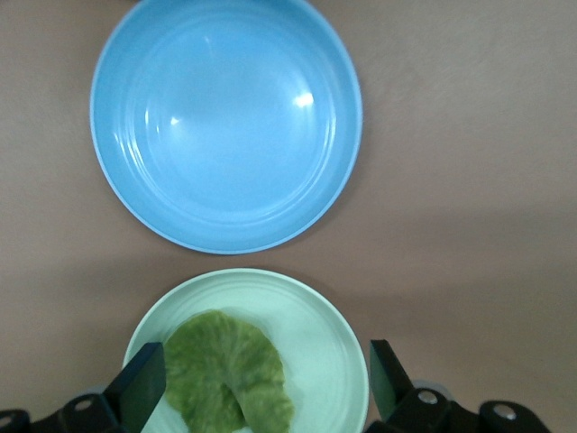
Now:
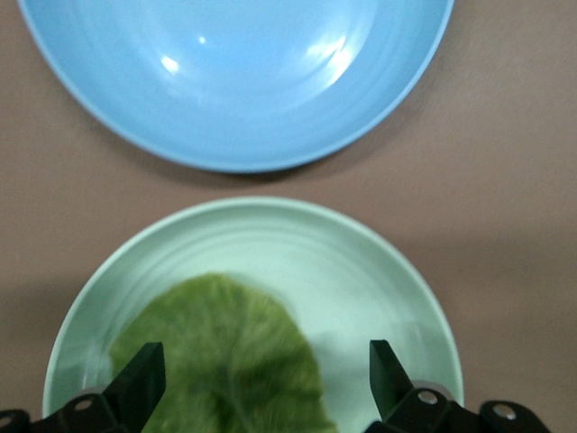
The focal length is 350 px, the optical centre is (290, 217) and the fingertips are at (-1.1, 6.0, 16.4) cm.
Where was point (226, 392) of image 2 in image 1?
[226, 380]
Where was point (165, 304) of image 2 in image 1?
[188, 327]
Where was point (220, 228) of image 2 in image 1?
[220, 282]
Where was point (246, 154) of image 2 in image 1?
[235, 245]
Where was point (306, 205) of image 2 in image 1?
[273, 273]
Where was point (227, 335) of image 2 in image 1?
[226, 346]
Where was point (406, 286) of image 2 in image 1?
[338, 324]
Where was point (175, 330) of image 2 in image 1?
[194, 343]
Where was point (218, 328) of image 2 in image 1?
[221, 343]
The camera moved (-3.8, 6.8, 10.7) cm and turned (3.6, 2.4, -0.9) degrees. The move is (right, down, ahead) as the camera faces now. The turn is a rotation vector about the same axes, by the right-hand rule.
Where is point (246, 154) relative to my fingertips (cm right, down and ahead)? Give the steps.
Match in image 1: (235, 245)
Lens distortion: small
Without the rotation = (235, 245) rotated by (-3.6, -2.4, 0.9) degrees = (219, 267)
Parallax in y = 267 - 154 = 113 px
Pixels from centre = 267 - 217 = 50 px
Depth = (focal length × move down - pixels from centre × move ahead) / parallax = (350 × 6.8 - 50 × 10.7) / 113 = (2380 - 535) / 113 = 1845 / 113 = 16.3 cm
Right of the camera = (x - centre x) × depth / focal length = (246 - 290) × 16.3 / 350 = -2.0 cm
Down from the camera = (y - centre y) × depth / focal length = (154 - 217) × 16.3 / 350 = -2.9 cm
From the fingertips = (right, down, depth) - fingertips = (-2.0, -2.9, 16.3) - (-1.1, 6.0, 16.4) = (-0.9, -8.9, -0.1) cm
If I closed now, would that point be between the fingertips? no
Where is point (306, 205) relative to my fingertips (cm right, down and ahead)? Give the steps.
Match in image 1: (273, 273)
Lens distortion: small
Without the rotation = (273, 273) rotated by (-3.6, -2.4, 0.9) degrees = (257, 296)
Parallax in y = 296 - 205 = 91 px
Pixels from centre = 296 - 217 = 79 px
Depth = (focal length × move down - pixels from centre × move ahead) / parallax = (350 × 6.8 - 79 × 10.7) / 91 = (2380 - 845.3) / 91 = 1534.7 / 91 = 16.9 cm
Right of the camera = (x - centre x) × depth / focal length = (306 - 290) × 16.9 / 350 = 0.8 cm
Down from the camera = (y - centre y) × depth / focal length = (205 - 217) × 16.9 / 350 = -0.6 cm
From the fingertips = (right, down, depth) - fingertips = (0.8, -0.6, 16.9) - (-1.1, 6.0, 16.4) = (1.9, -6.6, 0.5) cm
If I closed now, would that point be between the fingertips? no
